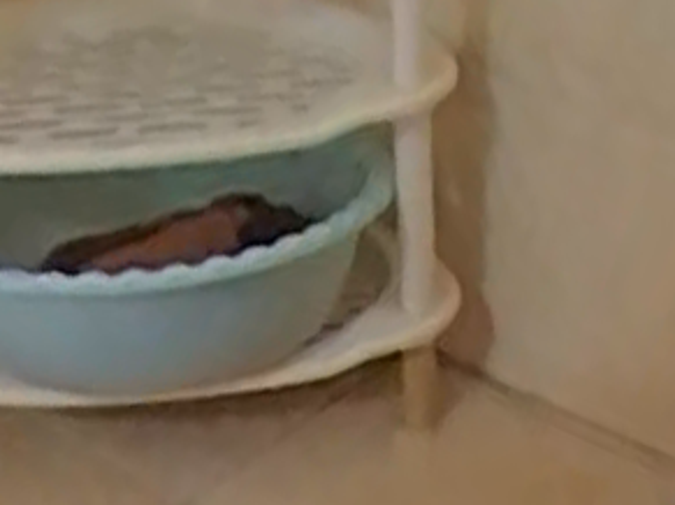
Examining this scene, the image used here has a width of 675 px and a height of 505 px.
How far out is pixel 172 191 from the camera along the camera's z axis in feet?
4.016

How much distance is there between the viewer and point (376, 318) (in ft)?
3.824

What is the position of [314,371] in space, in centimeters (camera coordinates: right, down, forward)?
(-1.8, 9.2, 115.9)

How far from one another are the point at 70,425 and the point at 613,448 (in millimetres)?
431

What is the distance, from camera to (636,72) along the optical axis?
3.506 ft

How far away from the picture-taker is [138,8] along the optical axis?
1.242 meters

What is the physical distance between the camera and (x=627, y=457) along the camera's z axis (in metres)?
1.213

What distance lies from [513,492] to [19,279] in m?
0.399

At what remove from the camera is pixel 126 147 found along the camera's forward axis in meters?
1.055

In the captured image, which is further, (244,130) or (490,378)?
(490,378)

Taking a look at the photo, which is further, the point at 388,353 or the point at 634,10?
the point at 388,353

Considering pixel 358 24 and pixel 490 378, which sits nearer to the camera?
pixel 358 24

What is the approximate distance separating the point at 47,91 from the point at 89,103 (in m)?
0.052

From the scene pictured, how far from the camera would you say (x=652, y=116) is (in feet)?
3.533

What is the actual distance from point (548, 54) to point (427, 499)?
0.346 m

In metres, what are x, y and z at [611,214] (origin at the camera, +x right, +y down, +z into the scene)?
(0.210, -0.030, 1.151)

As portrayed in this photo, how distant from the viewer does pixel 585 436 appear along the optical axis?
48.28 inches

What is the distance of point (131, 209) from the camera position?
1.221 meters

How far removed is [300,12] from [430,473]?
0.368 m

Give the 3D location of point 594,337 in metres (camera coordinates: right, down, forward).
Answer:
(0.207, 0.068, 1.200)

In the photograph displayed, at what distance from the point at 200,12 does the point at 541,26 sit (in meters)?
0.275
